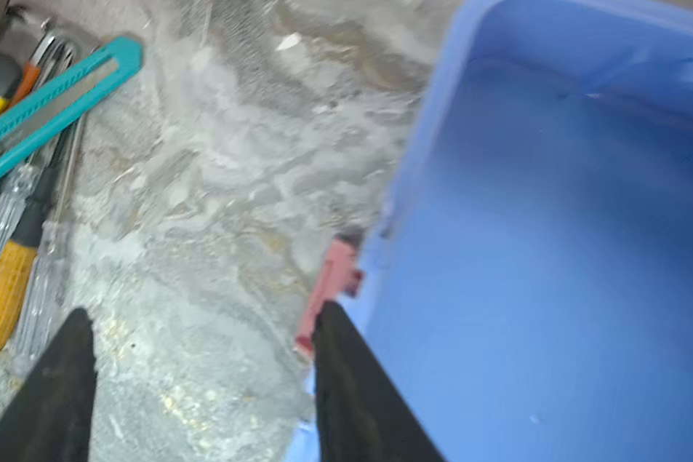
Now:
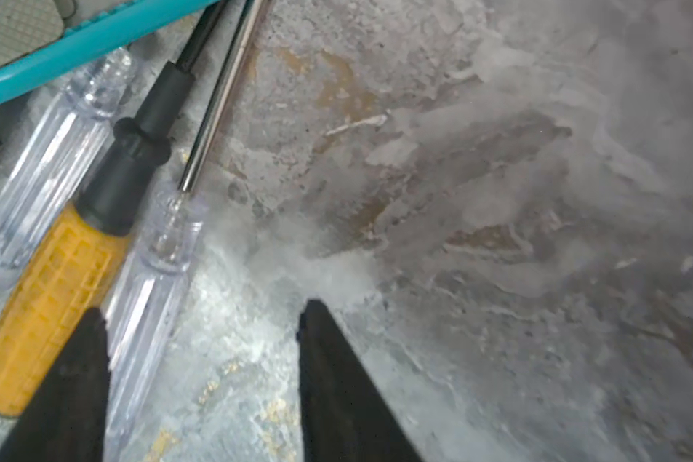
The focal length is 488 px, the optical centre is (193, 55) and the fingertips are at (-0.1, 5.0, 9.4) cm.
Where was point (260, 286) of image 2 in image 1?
[97, 263]
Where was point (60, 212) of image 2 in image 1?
[5, 244]
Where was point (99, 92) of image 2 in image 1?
[19, 186]
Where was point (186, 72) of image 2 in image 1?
[53, 168]
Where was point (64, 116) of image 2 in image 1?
[7, 202]
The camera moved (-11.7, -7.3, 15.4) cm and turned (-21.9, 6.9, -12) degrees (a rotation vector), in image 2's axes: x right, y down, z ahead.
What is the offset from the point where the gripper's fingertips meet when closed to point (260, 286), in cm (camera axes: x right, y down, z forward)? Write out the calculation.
Same point in image 1: (97, 263)
Lens distortion: small
With the camera's turn undone = (97, 263) rotated by (21.9, -6.9, 12) degrees = (23, 41)
Disparity in y = 41 − 286 = -245 px
Pixels from centre = 41 − 55 = -14 px
Depth = (focal length × move down − pixels from centre × move ahead) / disparity = (488 × (-7.3) − (-14) × 15.4) / (-245) = (-3562.4 − (-215.6)) / (-245) = -3346.8 / (-245) = 13.7 cm
Right of the camera ≈ 1.9 cm
Down from the camera ≈ 6.0 cm
From the fingertips = (right, down, depth) − fingertips = (1.9, 6.0, 13.7) − (-0.1, 5.0, 9.4) = (2.0, 1.0, 4.3) cm
Between the fingers? no
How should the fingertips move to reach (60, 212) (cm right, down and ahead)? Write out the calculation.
Same point in image 1: (5, 244)
Lens distortion: small
With the camera's turn undone = (5, 244) rotated by (21.9, -6.9, 12) degrees = (-70, 6)
Disparity in y = 6 − 212 = -206 px
Pixels from centre = 6 − 55 = -49 px
Depth = (focal length × move down − pixels from centre × move ahead) / disparity = (488 × (-7.3) − (-49) × 15.4) / (-206) = (-3562.4 − (-754.6)) / (-206) = -2807.8 / (-206) = 13.6 cm
Right of the camera ≈ -3.7 cm
Down from the camera ≈ 4.1 cm
From the fingertips = (right, down, depth) − fingertips = (-3.7, 4.1, 13.6) − (-0.1, 5.0, 9.4) = (-3.6, -0.9, 4.2) cm
Between the fingers? no
